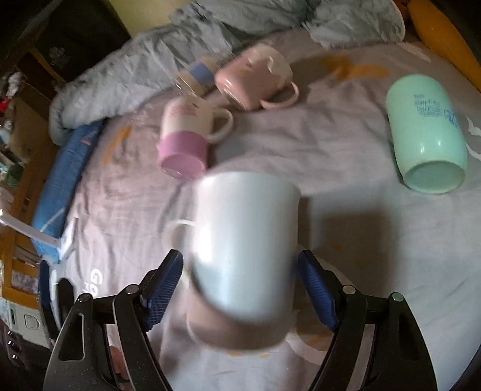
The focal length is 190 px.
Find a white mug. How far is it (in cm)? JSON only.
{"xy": [244, 243], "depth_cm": 9.7}
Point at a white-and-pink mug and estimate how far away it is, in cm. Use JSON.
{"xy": [188, 135], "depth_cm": 20.8}
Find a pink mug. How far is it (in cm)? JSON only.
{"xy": [259, 72], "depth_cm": 19.9}
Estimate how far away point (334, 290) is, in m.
0.070
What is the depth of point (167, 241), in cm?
20.6
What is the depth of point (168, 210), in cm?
23.1
